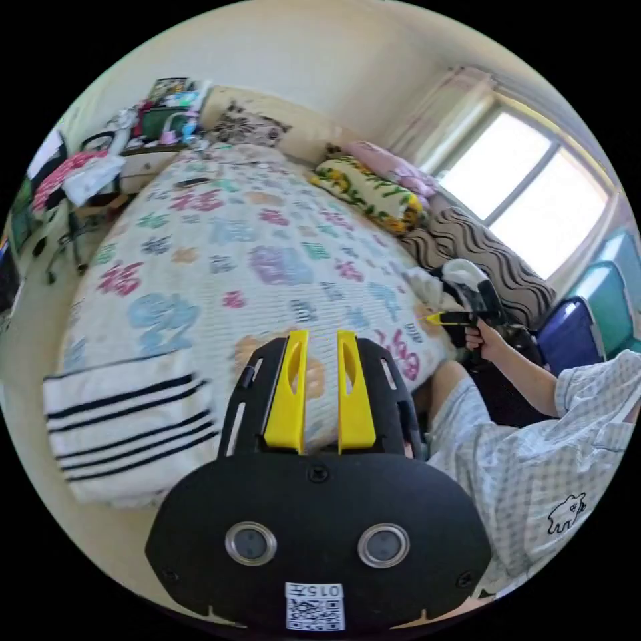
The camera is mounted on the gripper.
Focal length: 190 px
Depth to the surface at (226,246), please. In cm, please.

48.9 centimetres

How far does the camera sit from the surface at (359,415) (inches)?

2.7 inches

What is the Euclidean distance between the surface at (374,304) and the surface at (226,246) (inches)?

21.0 inches

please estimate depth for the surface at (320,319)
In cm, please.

50.3 centimetres

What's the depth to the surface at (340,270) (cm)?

67.7 centimetres

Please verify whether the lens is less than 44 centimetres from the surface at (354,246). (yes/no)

no

